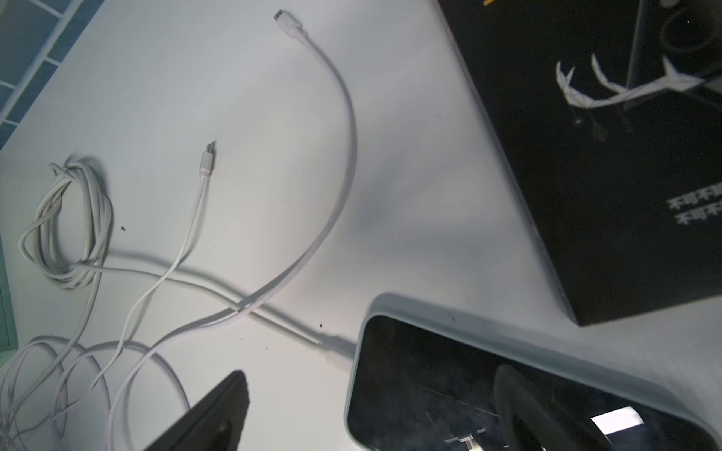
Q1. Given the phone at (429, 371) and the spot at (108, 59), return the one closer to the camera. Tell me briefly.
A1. Looks like the phone at (429, 371).

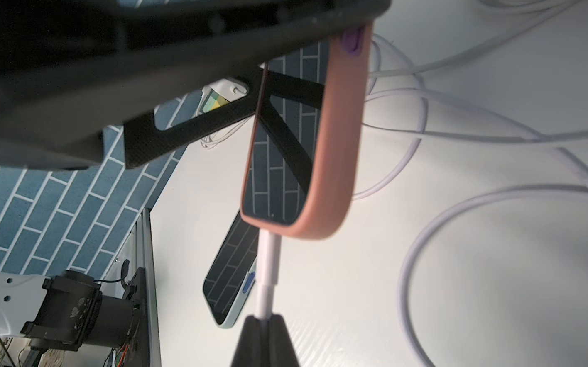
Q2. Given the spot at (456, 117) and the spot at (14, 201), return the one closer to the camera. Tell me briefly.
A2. Looks like the spot at (456, 117).

